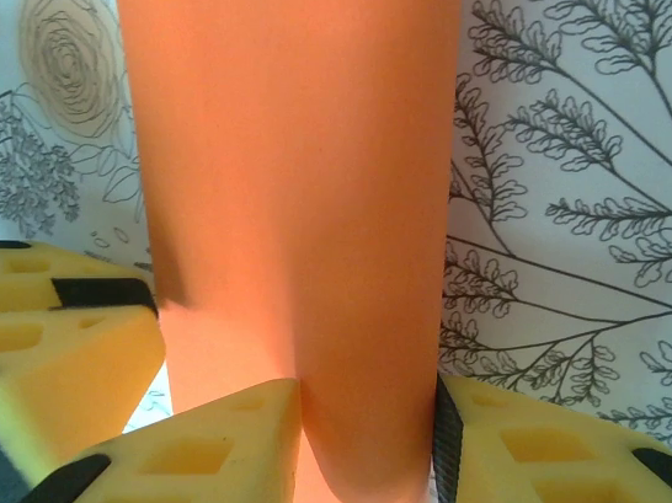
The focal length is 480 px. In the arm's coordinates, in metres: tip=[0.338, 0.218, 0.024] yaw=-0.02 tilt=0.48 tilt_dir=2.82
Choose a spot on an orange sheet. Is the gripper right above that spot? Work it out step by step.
Orange sheet: at (291, 46)
Going straight down, the gripper lands at: (367, 397)
Gap right in the image ≈ -0.015 m
Gap up in the image ≈ 0.066 m
Image right, in the arm's axes = (cos(yaw), sin(yaw)) = (cos(-0.02), sin(-0.02)) = (1.000, -0.020)
Image up, in the arm's axes = (-sin(yaw), cos(yaw)) = (0.020, 1.000)
Move = gap right * image right + gap up * image up = -0.015 * (1.000, -0.020) + 0.066 * (0.020, 1.000) = (-0.014, 0.066) m
New position = tip + move = (0.338, 0.218) + (-0.014, 0.066) = (0.324, 0.284) m
Length of the move = sqrt((-0.014)^2 + 0.066^2) = 0.067 m
Lined up (within 0.02 m)? 0.067 >= 0.02, so no
